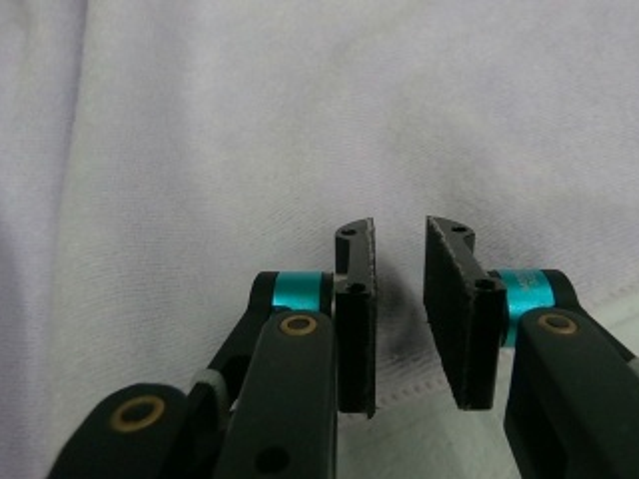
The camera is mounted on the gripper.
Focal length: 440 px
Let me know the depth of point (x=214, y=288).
Around 121 millimeters
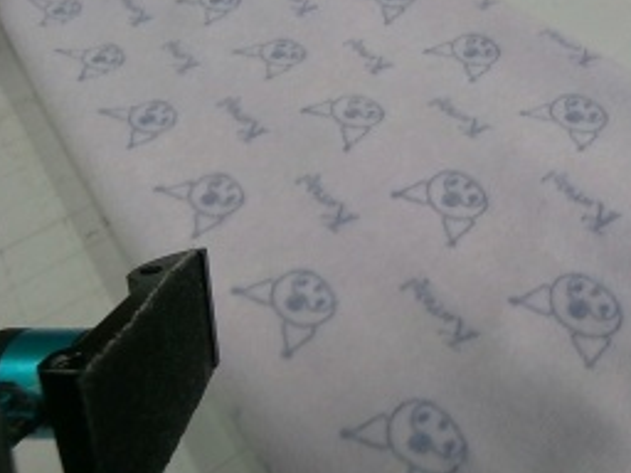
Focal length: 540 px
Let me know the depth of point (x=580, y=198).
Around 162 millimeters
